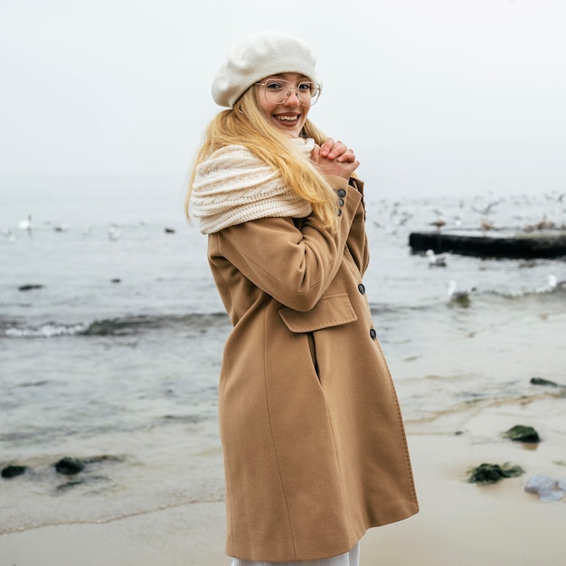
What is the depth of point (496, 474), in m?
3.618
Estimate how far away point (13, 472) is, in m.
4.256
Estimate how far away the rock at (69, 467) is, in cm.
433.0
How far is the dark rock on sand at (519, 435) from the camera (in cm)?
421.1
